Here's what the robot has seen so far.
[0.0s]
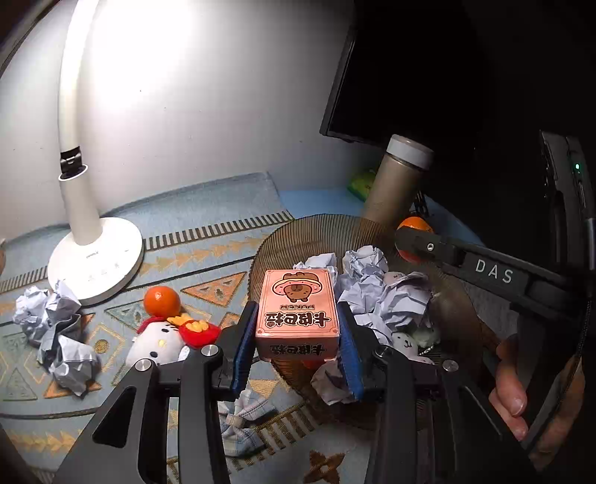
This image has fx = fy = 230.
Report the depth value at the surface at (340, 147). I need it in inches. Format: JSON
{"value_in": 19.3}
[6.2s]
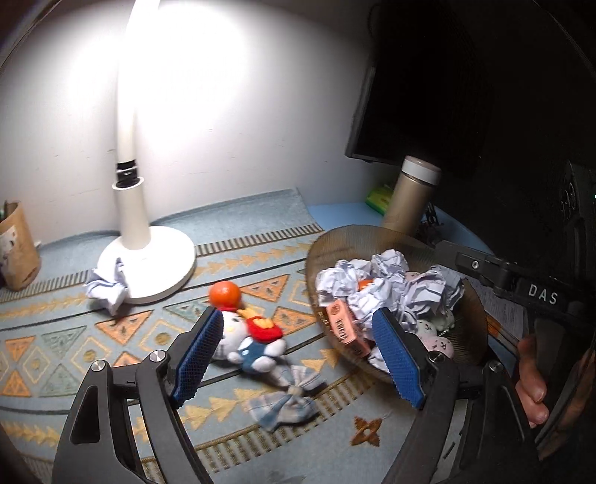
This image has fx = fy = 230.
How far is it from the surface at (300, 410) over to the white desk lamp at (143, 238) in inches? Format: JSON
{"value_in": 11.9}
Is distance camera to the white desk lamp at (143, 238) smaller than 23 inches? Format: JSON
{"value": true}
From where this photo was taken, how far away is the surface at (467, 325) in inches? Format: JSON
{"value_in": 9.6}
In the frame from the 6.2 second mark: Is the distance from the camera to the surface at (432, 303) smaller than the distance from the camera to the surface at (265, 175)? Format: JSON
{"value": true}
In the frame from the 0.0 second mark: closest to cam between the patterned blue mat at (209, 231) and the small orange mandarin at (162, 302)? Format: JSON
{"value": "small orange mandarin"}
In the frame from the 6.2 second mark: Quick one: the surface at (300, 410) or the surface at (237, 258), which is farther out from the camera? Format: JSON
{"value": "surface at (237, 258)"}
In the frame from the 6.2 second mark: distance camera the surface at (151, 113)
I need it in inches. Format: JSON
{"value_in": 9.8}
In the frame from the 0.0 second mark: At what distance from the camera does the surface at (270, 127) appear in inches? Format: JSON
{"value_in": 14.6}
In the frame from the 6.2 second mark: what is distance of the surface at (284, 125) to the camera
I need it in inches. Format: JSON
{"value_in": 15.3}
